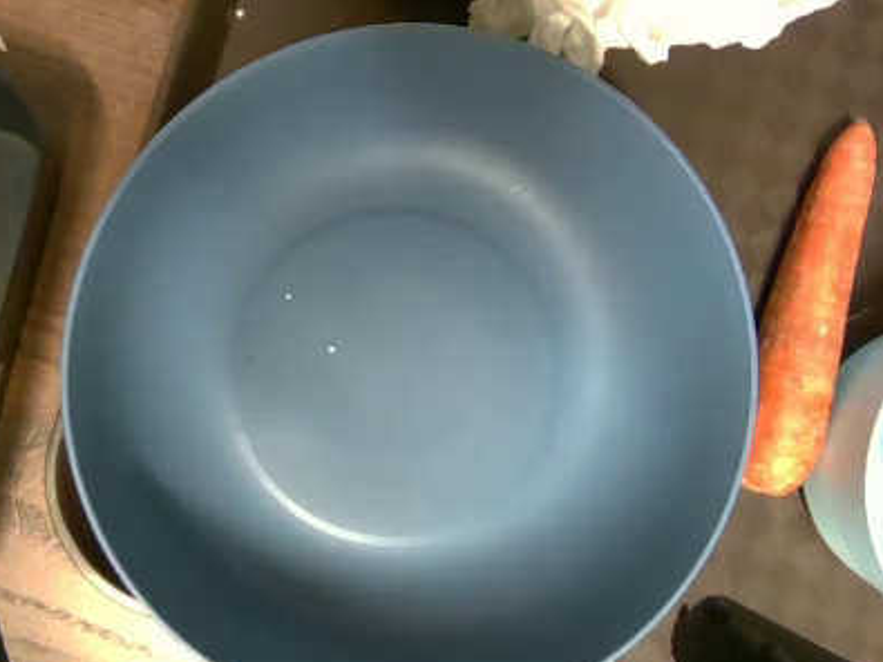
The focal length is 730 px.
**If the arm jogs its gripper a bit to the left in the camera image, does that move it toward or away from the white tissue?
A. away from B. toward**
A

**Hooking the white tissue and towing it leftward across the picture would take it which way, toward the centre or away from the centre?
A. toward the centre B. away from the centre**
A

